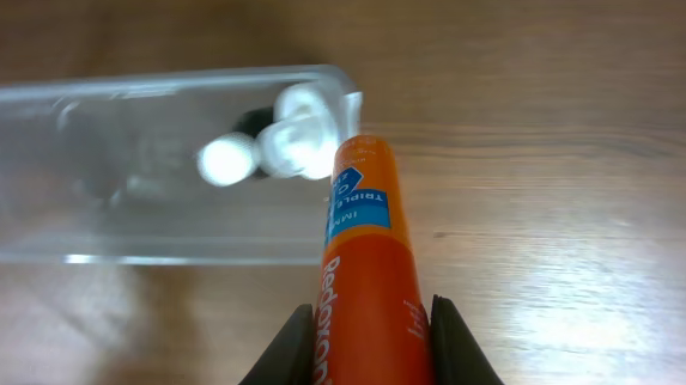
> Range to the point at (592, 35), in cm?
The camera is 29.1 centimeters from the point at (592, 35).
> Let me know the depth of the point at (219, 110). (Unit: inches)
Maybe 14.0 inches.
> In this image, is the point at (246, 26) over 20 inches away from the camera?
nope
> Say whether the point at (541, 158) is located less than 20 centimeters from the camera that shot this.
nope
